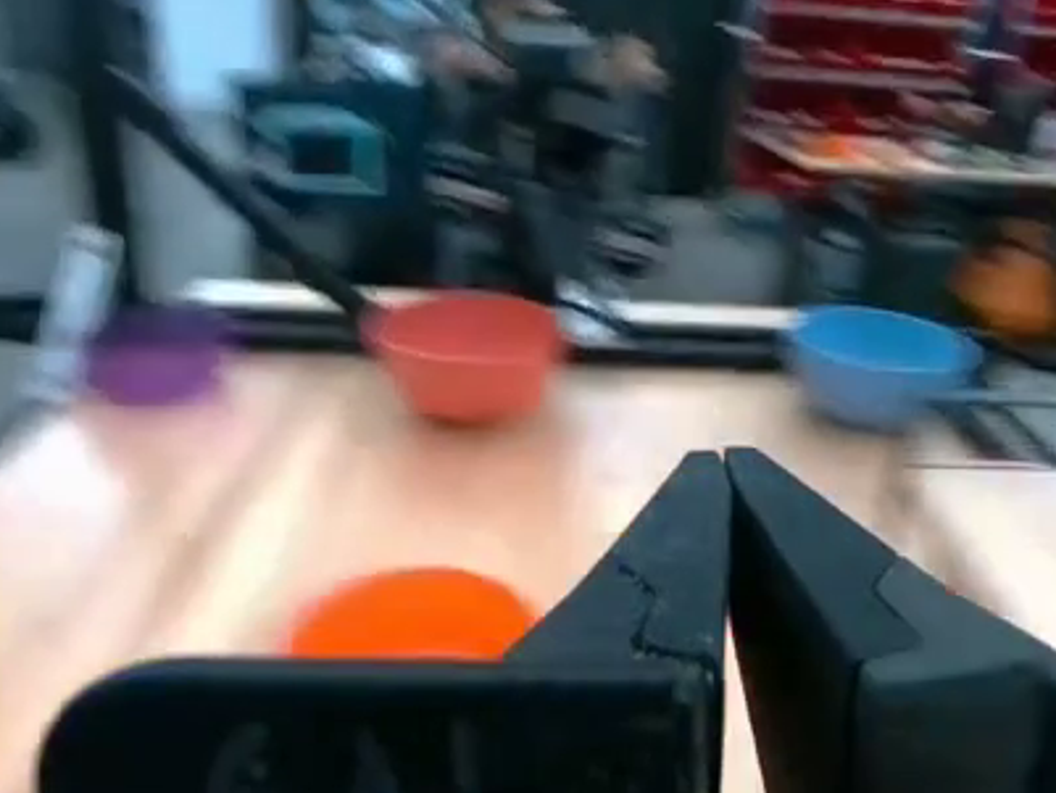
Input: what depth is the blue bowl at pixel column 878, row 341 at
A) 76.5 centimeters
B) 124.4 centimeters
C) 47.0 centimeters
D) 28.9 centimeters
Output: A) 76.5 centimeters
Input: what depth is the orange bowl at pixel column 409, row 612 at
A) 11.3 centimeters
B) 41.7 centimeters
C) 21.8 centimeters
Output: B) 41.7 centimeters
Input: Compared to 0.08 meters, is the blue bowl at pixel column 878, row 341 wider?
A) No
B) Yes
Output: B) Yes
